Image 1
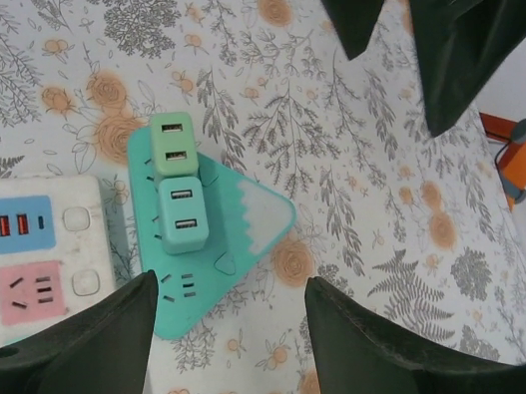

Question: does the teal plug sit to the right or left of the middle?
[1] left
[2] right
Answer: [1] left

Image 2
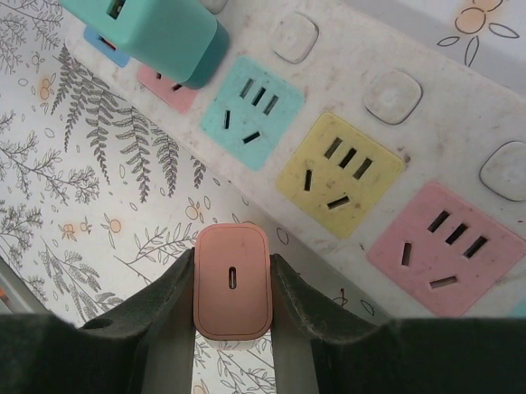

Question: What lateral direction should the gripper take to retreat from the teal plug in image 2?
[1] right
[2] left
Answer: [1] right

